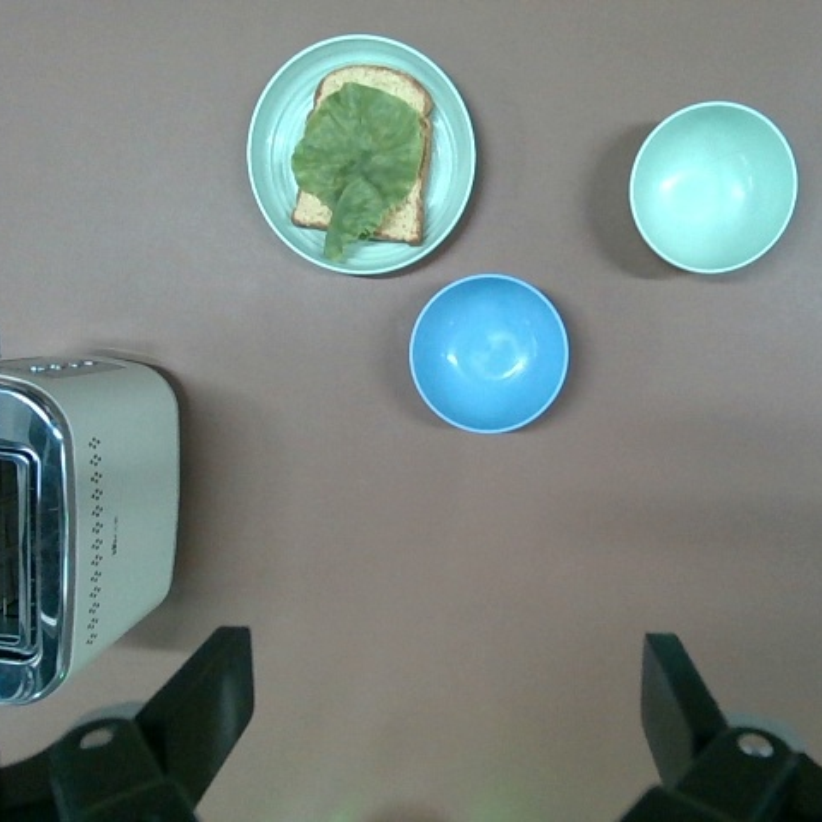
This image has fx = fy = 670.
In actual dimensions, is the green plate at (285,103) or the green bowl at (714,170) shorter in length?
The green bowl
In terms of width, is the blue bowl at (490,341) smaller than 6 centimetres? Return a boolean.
False
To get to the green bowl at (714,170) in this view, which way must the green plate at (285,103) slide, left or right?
Right
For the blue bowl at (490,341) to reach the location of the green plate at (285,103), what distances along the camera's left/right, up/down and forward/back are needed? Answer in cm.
Left 18.1 centimetres, then up 20.7 centimetres, then back 2.8 centimetres
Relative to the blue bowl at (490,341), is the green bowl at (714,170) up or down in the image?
Up
